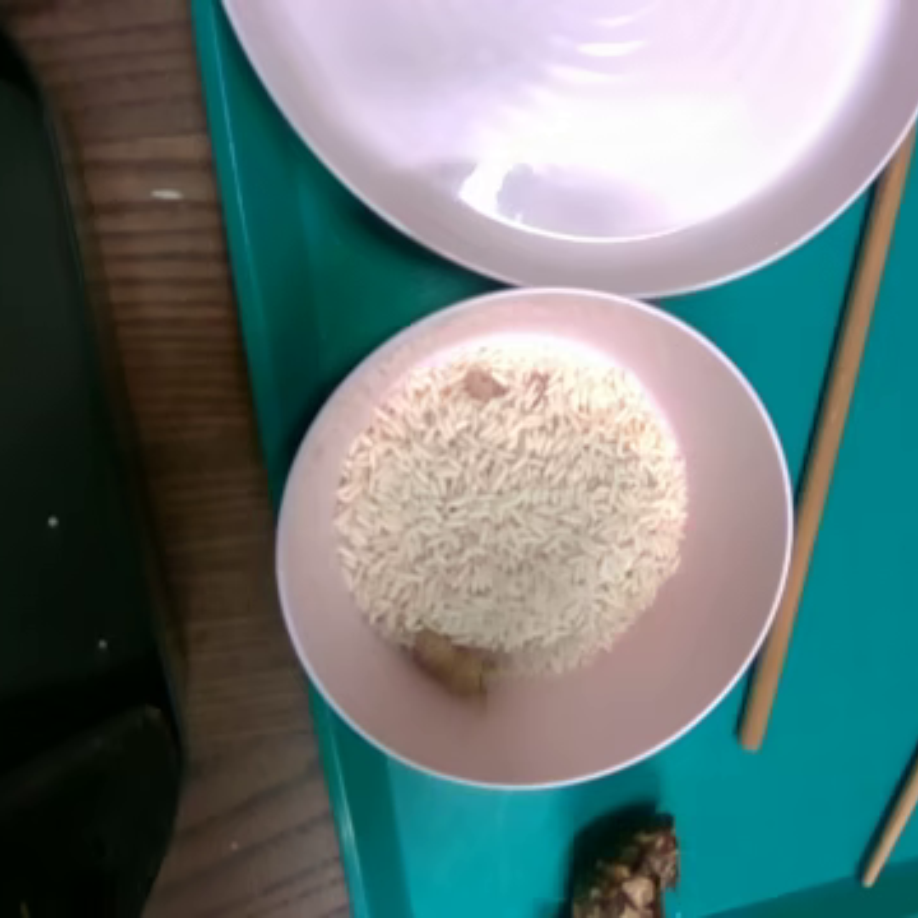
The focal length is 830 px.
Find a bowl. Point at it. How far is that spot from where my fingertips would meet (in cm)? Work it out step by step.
Where the fingertips would meet: at (567, 755), depth ≈ 9.5 cm
Bowl: at (559, 728), depth ≈ 21.5 cm
Ahead = object depth - fingertip depth = 21.5 - 9.5 = 12.0 cm
Right of the fingertips ≈ -0.3 cm
Down from the fingertips ≈ 3.5 cm
Straight-line distance = √(ahead² + right² + down²) = √(12.0² + (-0.3)² + 3.5²) = 12.5 cm
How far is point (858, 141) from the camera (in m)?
0.217
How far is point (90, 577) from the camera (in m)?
0.211
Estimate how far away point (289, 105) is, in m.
0.183
